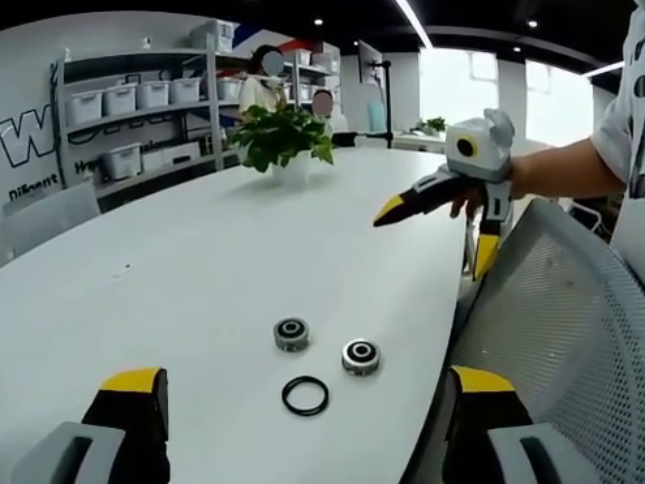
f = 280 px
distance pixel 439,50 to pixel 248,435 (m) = 6.07
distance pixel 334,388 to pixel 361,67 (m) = 2.10
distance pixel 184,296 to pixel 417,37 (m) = 5.93
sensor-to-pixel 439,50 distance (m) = 4.13
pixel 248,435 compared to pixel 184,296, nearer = pixel 248,435
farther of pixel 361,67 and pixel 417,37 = pixel 417,37
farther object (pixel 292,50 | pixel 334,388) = pixel 292,50
